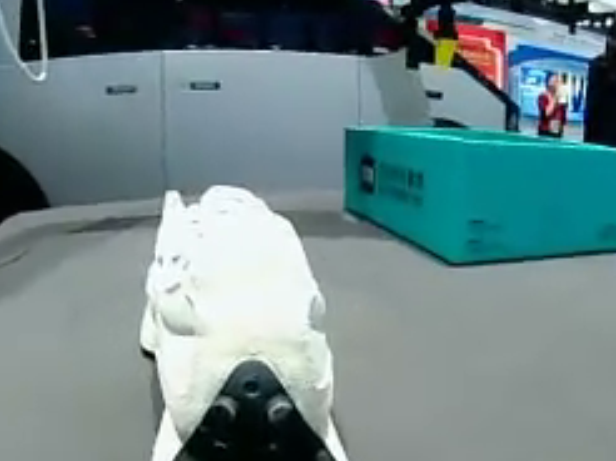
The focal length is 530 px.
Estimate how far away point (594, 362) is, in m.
0.350
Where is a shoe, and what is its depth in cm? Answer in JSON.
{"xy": [249, 454], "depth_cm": 19.4}
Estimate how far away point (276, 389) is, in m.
0.189
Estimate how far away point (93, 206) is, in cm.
98.3
